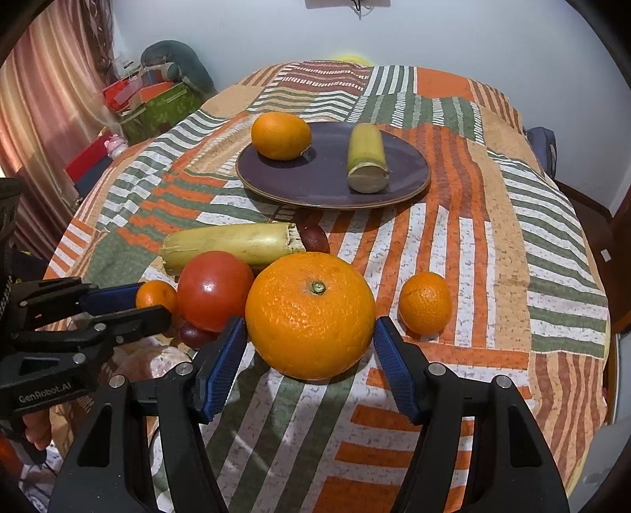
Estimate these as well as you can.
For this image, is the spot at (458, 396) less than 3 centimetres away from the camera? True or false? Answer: False.
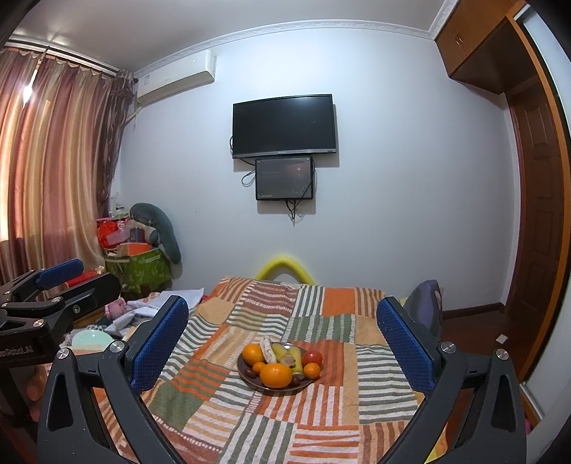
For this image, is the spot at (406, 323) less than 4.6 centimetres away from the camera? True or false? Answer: False.
